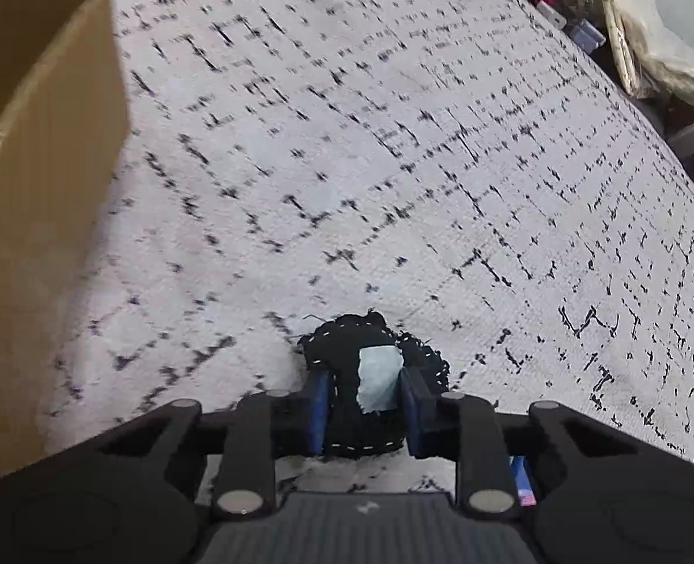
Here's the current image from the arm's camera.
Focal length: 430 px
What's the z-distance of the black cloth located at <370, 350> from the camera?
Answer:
14.9 centimetres
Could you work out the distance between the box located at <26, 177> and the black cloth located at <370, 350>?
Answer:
12.1 centimetres
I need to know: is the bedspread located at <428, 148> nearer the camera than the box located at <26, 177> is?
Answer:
nope
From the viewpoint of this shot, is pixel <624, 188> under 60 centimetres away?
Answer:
yep
